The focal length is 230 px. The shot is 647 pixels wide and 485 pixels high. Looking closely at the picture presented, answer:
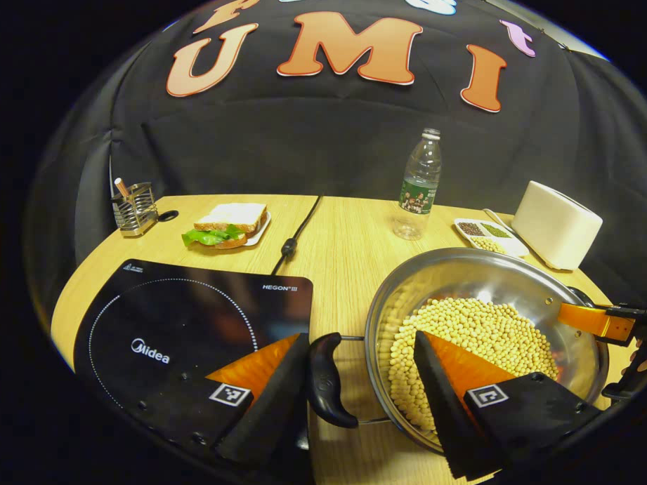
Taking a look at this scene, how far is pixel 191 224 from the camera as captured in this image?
414 millimetres

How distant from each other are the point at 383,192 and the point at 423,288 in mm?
440

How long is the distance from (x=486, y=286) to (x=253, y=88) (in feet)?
2.281

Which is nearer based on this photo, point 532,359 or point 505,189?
point 532,359

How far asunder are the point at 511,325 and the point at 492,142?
0.611m

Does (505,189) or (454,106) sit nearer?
(454,106)

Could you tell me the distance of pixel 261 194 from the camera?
0.616 metres

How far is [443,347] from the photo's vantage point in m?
0.109

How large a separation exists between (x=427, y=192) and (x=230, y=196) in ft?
1.603

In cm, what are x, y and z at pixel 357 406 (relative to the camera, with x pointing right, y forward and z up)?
(2.0, 13.8, -15.5)

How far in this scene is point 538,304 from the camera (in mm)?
171

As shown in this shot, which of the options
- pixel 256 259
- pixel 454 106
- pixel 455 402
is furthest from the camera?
pixel 454 106

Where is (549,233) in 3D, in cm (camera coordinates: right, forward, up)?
(44.6, 27.8, 2.2)

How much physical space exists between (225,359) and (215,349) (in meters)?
0.014

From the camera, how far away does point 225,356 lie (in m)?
0.147

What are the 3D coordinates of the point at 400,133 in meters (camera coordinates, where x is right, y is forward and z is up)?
(0.189, 0.497, 0.325)

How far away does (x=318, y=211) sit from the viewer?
0.474 metres

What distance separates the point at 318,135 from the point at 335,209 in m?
0.234

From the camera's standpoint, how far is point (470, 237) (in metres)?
0.351

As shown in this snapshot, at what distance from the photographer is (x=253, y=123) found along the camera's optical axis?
1.633 feet

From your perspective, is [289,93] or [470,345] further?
[289,93]

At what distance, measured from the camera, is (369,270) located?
0.969 ft

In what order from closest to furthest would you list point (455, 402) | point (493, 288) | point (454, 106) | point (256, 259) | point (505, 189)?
point (455, 402)
point (493, 288)
point (256, 259)
point (454, 106)
point (505, 189)
